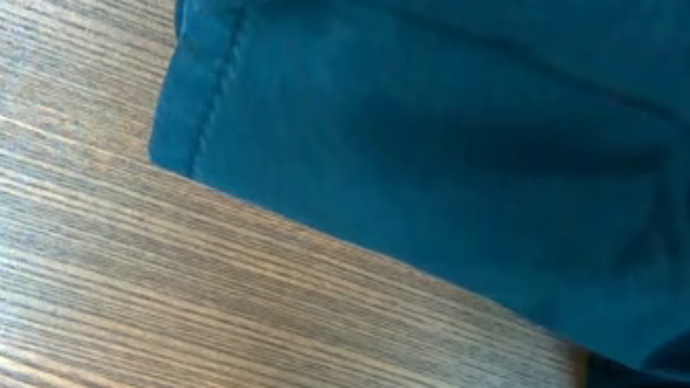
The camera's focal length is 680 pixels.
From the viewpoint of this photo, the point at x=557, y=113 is 19 centimeters away.
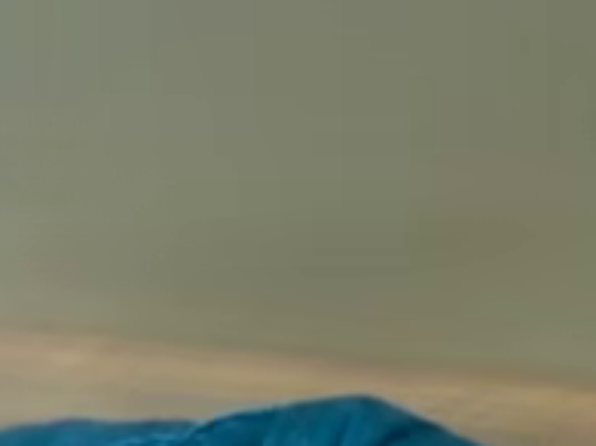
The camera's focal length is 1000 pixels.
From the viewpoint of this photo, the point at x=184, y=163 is 31 centimeters away.
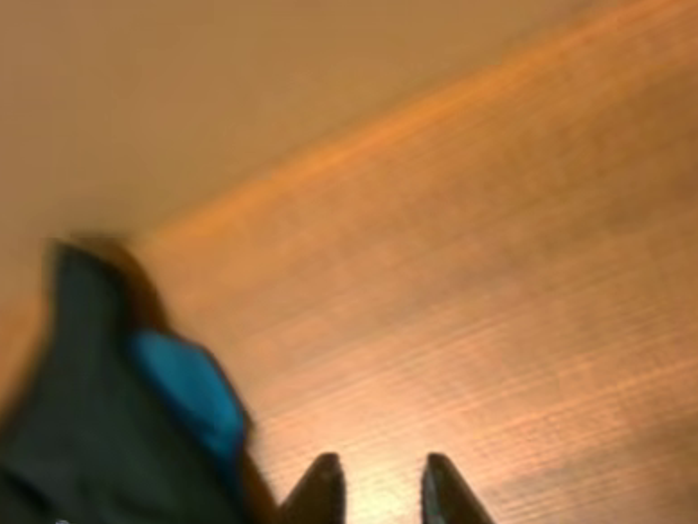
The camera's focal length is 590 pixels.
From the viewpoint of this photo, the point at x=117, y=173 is 29 centimeters away.
